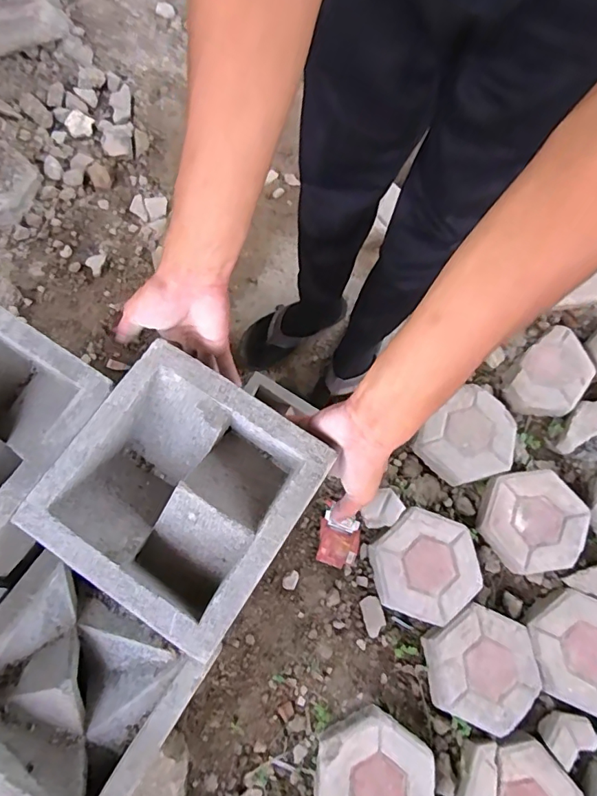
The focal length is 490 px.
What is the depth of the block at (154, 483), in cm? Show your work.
Edges: (254, 397), (105, 594)
True size: about 22.3 cm
Apparent size = sqrt((254 - 105)^2 + (594 - 397)^2) = 247 px
Depth = focal length * true size / apparent size = 490 * 22.3 / 247 = 44.2 cm
